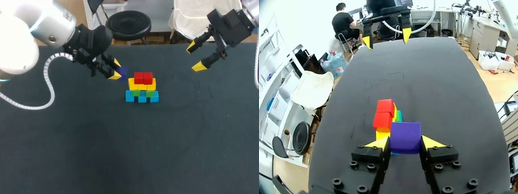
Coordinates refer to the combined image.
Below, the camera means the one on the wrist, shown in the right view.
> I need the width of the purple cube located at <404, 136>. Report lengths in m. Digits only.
0.031
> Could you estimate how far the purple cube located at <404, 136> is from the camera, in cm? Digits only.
10.2
